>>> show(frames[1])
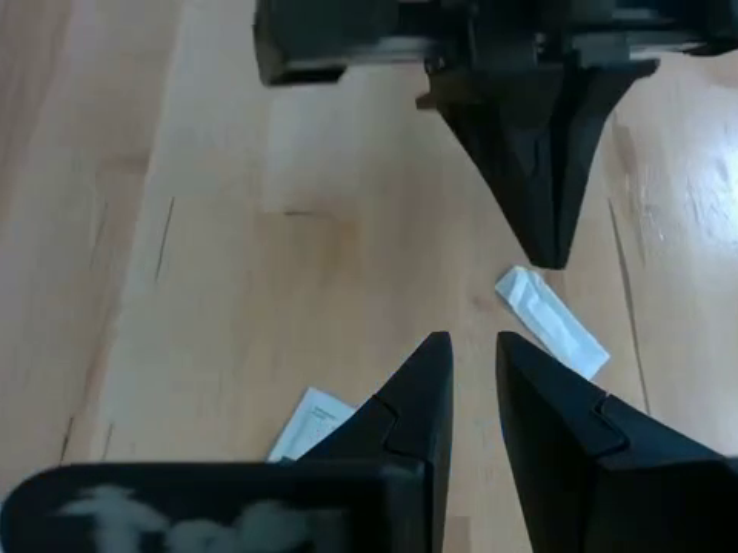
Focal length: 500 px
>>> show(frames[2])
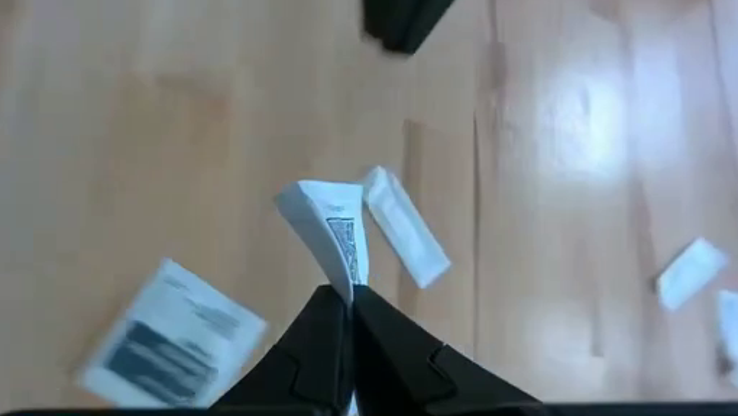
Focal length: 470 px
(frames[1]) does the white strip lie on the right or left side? right
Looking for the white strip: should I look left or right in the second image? right
